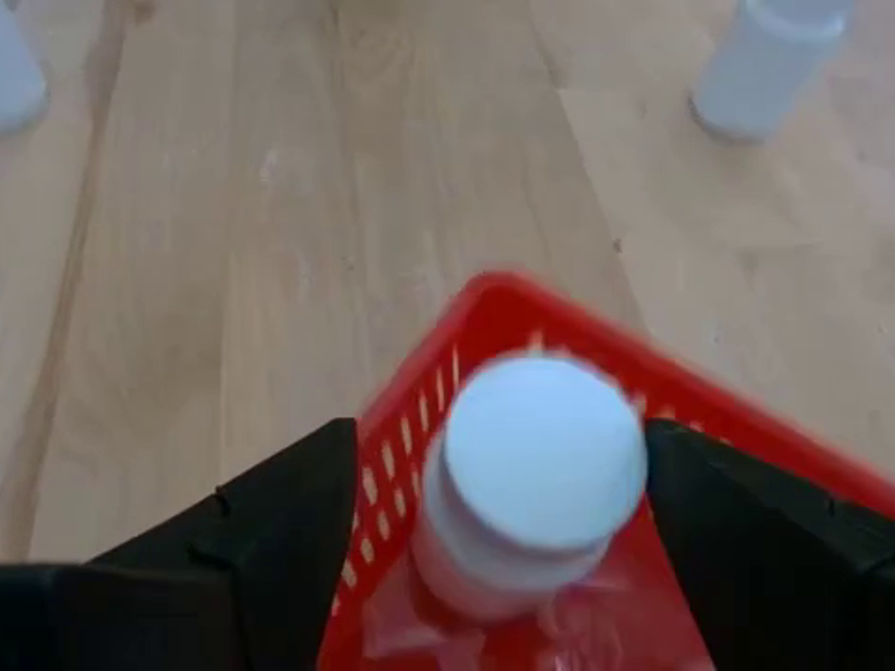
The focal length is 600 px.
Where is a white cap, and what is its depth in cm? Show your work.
Position in the image: (545, 455)
Edges: (442, 452), (644, 452)
Size in pixels = 644 − 442 = 202 px
True size ≈ 3.5 cm
Distance from the camera = focal length × true size ÷ size in pixels = 600 × 3.5 ÷ 202 = 10.4 cm
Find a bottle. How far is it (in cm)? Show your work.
Position in the image: (782, 36)
Edges: (724, 35), (807, 79)
Size in pixels = √((807 − 724)² + (79 − 35)²) = 94 px
True size ≈ 3.7 cm
Distance from the camera = focal length × true size ÷ size in pixels = 600 × 3.7 ÷ 94 = 23.6 cm
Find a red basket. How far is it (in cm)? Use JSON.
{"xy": [504, 317], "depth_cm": 14.3}
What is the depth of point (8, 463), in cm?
16.1
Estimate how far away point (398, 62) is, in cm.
26.5
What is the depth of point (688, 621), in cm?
15.4
